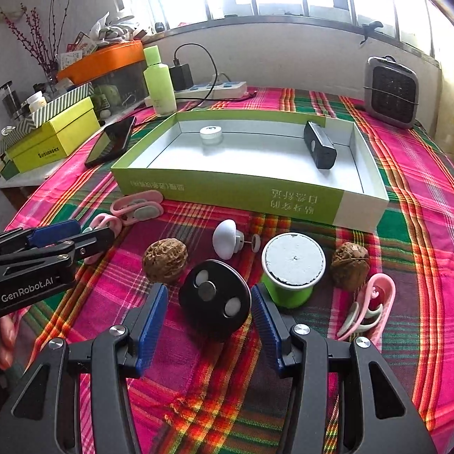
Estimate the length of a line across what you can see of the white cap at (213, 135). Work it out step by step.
Real size ≈ 2.7 cm
Edge pixels: (199, 135), (222, 135)
Size in the image = 222 - 199 = 23 px
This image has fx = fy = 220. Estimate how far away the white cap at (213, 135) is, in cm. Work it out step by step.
Distance from the camera = focal length · real size / size in the image = 220 · 2.7 / 23 = 25.8 cm
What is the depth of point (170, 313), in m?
0.13
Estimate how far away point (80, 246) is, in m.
0.14
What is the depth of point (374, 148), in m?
0.21
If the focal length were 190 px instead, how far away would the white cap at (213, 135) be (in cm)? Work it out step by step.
Distance from the camera = focal length · real size / size in the image = 190 · 2.7 / 23 = 22.3 cm
